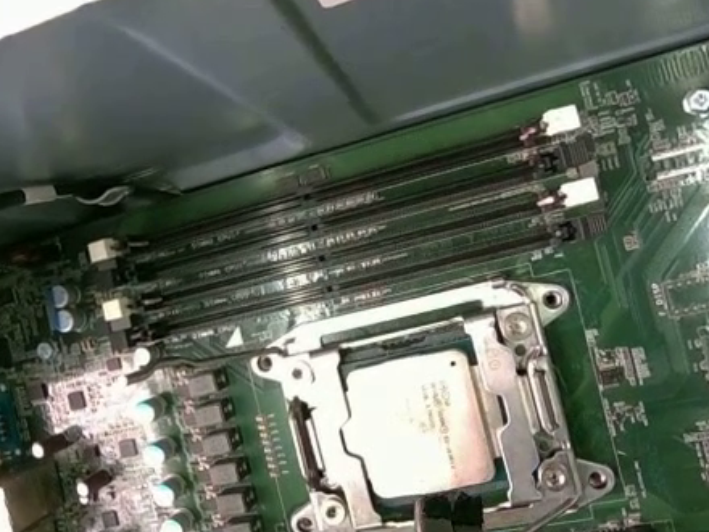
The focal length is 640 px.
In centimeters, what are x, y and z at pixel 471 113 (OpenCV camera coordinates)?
(3.5, -4.6, 19.6)

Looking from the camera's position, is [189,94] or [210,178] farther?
[210,178]

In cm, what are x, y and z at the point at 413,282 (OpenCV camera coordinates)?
(1.8, 0.5, 20.1)

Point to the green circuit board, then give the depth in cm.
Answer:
(695, 274), 18.8 cm

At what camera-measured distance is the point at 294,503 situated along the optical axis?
21.1 centimetres

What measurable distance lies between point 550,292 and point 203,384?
0.113 m

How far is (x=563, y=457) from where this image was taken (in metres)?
0.190

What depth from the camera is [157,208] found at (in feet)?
0.710

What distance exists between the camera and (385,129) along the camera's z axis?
20.0 centimetres

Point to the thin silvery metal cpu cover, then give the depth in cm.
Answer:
(522, 326), 19.2 cm

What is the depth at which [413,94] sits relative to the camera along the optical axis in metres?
0.171

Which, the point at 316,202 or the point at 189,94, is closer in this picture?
the point at 189,94

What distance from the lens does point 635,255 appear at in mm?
191

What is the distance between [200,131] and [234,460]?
111 millimetres

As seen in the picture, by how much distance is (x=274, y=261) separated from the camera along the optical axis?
8.21 inches

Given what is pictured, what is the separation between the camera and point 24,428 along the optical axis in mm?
228

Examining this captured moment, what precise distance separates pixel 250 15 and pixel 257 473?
0.521ft

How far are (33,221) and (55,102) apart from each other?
0.100 meters

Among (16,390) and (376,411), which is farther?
(16,390)
